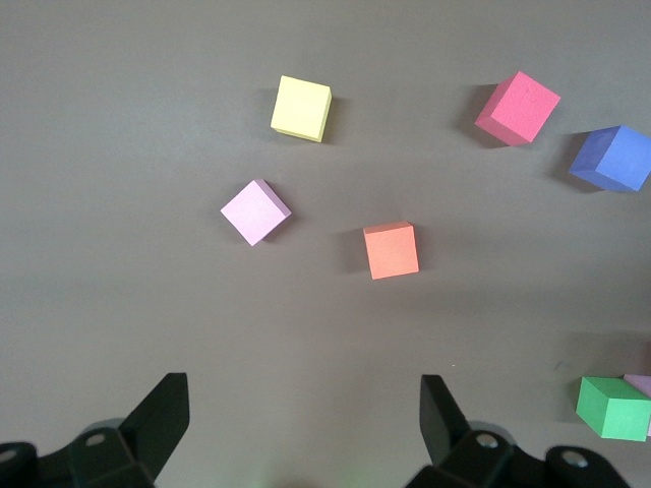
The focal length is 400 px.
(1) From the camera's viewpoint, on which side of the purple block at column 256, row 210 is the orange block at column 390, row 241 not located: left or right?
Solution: left
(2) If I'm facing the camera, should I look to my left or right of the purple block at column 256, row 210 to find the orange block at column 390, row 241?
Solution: left
